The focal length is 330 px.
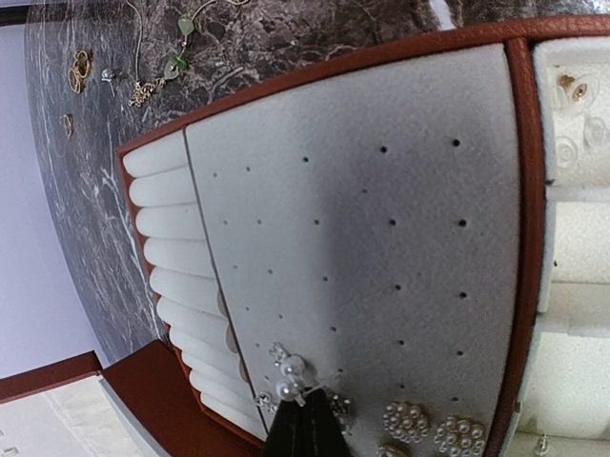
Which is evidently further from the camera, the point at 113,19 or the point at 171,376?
the point at 171,376

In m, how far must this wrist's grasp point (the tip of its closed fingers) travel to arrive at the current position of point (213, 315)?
0.048

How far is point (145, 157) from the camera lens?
0.398 feet

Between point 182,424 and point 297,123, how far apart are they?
183 millimetres

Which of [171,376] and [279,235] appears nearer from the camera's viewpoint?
[279,235]

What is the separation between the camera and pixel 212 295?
0.379 ft

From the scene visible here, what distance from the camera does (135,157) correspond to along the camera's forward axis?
0.126 meters

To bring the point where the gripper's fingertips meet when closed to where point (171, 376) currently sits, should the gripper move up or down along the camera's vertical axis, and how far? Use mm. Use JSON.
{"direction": "down", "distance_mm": 49}

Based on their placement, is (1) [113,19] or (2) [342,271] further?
(1) [113,19]

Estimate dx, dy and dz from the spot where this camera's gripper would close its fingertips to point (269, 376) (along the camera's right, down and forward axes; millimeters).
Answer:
(-12, -2, 16)

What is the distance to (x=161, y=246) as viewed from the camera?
134 mm

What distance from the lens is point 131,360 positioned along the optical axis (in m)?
0.214

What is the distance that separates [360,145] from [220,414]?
16.3 cm

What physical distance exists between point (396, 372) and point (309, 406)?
0.025 meters

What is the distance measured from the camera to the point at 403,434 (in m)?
0.070

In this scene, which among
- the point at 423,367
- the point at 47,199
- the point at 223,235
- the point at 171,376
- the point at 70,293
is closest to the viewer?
the point at 423,367

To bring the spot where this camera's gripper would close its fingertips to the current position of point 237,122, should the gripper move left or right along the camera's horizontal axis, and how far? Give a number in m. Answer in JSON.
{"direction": "left", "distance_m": 0.018}

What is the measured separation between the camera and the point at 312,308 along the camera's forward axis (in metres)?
0.084

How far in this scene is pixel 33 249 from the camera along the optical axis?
438mm

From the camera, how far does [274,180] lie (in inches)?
3.09

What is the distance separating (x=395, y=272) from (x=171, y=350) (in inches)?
8.56

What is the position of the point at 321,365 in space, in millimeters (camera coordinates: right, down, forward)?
(7, 39, 89)

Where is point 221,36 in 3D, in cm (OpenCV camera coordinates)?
(-2.8, -7.1, 10.4)

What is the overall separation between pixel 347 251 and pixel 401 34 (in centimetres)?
5.5

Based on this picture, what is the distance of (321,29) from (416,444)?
0.120 m

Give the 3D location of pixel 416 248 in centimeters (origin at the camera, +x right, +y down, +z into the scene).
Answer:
(2.3, 0.4, 6.1)

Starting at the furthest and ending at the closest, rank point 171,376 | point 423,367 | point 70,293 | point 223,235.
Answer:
1. point 70,293
2. point 171,376
3. point 223,235
4. point 423,367
